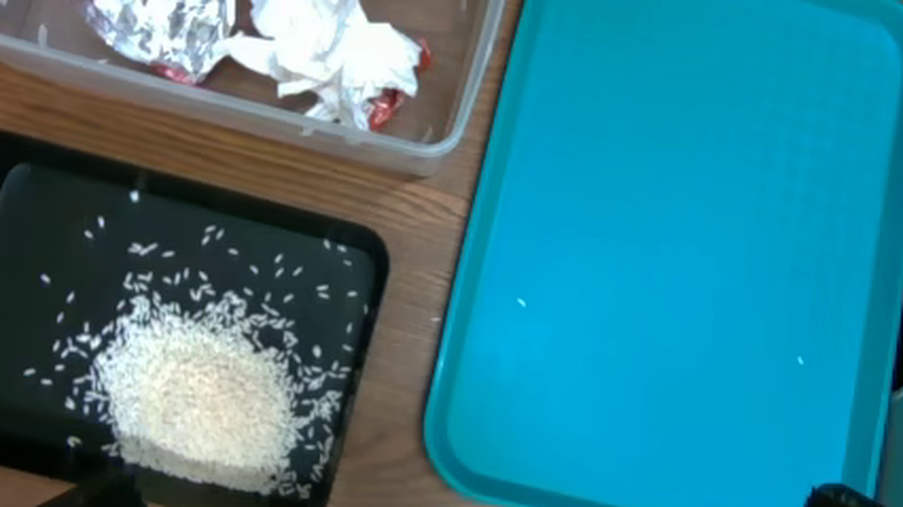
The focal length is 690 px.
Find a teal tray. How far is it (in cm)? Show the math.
Position in the image: (658, 389)
Edges: (478, 194), (901, 292)
Size in pixels = √((901 - 478)² + (292 - 194)²) = 434 px
Actual size ≈ 30.5 cm
Depth = focal length · actual size / size in pixels = 690 · 30.5 / 434 = 48.5 cm
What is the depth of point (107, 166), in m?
0.437
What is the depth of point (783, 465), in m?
0.467
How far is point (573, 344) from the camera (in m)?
0.465
